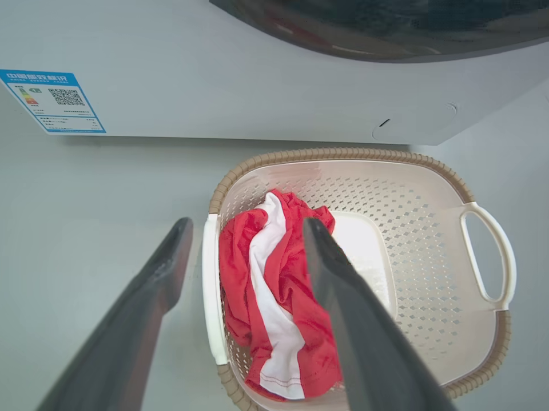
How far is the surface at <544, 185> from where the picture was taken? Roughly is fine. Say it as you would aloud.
sixty-five centimetres

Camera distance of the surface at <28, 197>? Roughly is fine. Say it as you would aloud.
thirty-two centimetres

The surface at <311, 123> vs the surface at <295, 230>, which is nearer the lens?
the surface at <295, 230>

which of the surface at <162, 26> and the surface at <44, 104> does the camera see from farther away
the surface at <44, 104>

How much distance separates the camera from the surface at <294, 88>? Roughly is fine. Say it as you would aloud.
thirty-one centimetres

